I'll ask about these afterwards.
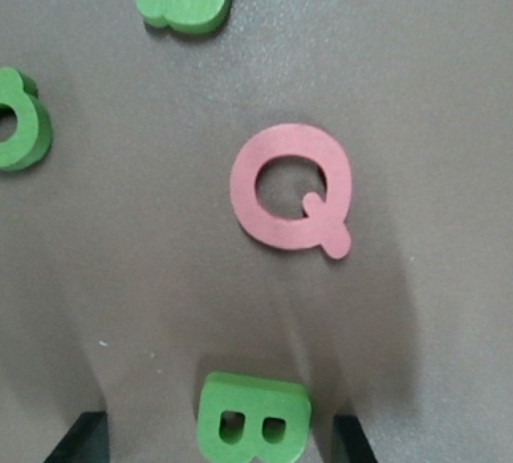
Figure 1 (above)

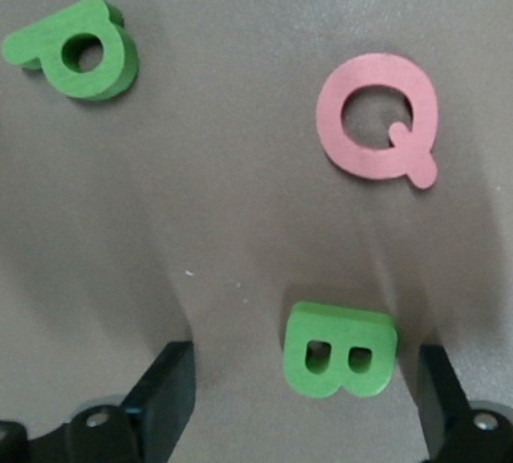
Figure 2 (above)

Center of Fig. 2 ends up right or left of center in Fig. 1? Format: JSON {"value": "left"}
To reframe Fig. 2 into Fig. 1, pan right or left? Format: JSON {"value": "right"}
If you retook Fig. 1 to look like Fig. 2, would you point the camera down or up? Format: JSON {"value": "down"}
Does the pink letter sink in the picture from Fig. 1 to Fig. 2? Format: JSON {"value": "no"}
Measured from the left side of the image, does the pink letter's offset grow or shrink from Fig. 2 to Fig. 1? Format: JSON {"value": "shrink"}
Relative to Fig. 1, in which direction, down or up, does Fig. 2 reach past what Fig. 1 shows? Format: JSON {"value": "down"}
